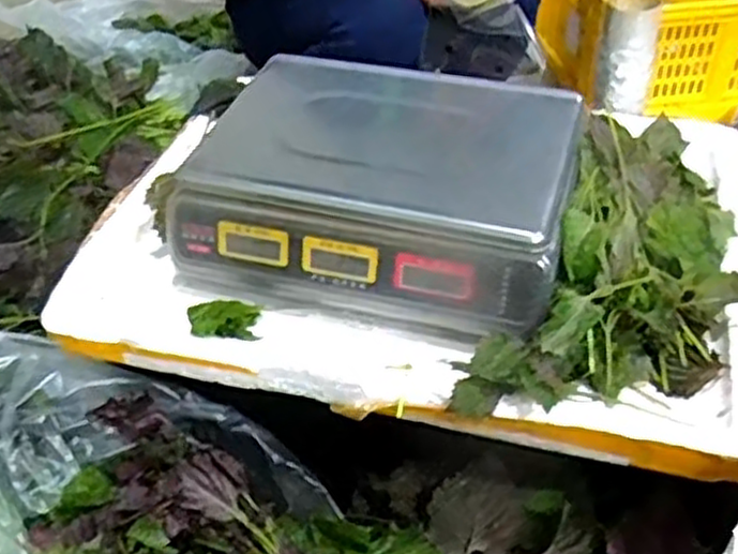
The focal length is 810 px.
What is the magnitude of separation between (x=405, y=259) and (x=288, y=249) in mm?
100

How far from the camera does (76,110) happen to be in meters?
1.26

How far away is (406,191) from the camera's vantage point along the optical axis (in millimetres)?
694

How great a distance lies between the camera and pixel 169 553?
65.3 centimetres

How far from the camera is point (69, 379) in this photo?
28.78 inches

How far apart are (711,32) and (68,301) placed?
1.10 m

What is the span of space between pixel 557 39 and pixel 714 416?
113.6 centimetres

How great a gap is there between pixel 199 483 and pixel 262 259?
19.5cm

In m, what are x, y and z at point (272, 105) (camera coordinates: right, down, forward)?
(-0.091, -0.162, 0.763)

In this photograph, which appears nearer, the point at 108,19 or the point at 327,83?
the point at 327,83

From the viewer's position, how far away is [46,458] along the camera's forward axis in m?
0.71

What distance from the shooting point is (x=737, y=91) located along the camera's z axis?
4.630 ft

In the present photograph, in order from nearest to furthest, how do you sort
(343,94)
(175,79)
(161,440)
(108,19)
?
(161,440)
(343,94)
(175,79)
(108,19)

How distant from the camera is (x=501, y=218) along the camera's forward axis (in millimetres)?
643

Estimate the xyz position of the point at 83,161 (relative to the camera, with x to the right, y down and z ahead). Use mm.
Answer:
(-404, -163, 1143)

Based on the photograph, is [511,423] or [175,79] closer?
[511,423]

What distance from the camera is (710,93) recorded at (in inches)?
54.79

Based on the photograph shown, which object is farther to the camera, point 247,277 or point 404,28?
point 404,28

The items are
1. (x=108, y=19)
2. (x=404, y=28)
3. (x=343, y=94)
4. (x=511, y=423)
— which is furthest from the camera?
(x=108, y=19)

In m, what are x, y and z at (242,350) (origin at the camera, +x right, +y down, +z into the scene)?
(-0.102, 0.060, 0.655)

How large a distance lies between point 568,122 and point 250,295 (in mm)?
322

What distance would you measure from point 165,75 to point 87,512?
940 mm

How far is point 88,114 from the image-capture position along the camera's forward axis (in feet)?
4.13
